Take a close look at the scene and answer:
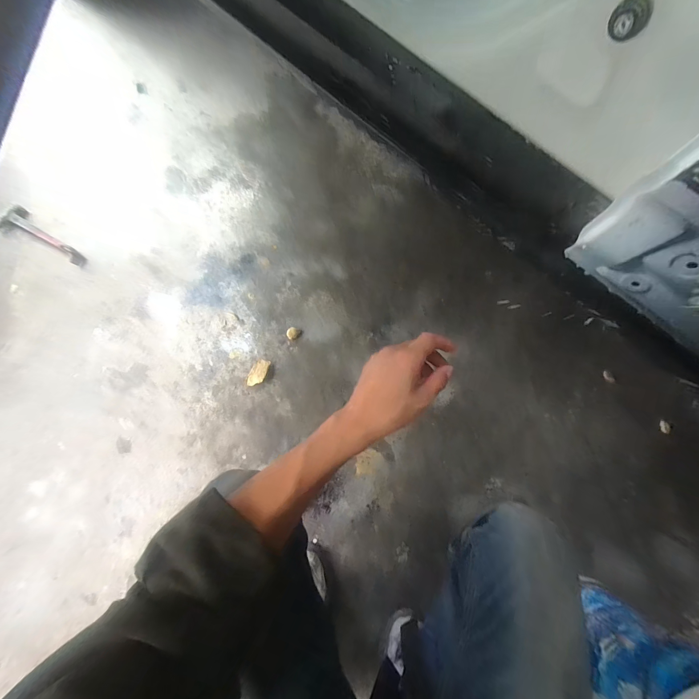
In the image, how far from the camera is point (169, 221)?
0.73 metres

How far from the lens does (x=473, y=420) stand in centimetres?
67.5

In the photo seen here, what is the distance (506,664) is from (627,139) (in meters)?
0.56

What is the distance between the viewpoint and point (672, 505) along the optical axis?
2.107ft

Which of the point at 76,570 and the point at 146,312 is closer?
the point at 76,570

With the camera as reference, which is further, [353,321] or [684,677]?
[353,321]

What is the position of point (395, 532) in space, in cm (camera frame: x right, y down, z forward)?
(9.7, 38.8, 62.5)

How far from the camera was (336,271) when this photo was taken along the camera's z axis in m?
0.75

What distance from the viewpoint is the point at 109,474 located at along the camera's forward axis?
2.040 ft

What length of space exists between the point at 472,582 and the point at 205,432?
0.57 meters

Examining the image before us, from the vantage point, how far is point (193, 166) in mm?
776

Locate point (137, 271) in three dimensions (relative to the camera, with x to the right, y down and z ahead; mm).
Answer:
(-519, -191, 722)

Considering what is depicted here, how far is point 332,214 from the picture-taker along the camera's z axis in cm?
76.4

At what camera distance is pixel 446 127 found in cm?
40.3

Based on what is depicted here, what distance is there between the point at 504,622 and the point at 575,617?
7.8cm

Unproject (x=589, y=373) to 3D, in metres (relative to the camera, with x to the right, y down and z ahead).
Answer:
(0.563, 0.056, 0.691)

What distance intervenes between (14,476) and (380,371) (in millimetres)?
888

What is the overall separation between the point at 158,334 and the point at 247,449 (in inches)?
13.51

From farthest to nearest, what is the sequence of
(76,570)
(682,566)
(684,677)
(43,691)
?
(682,566) → (76,570) → (684,677) → (43,691)

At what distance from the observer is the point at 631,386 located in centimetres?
67.3

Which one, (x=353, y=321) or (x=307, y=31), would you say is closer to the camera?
(x=307, y=31)

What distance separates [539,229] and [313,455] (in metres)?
0.41

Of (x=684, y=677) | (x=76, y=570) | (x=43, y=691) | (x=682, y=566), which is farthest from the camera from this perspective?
(x=682, y=566)
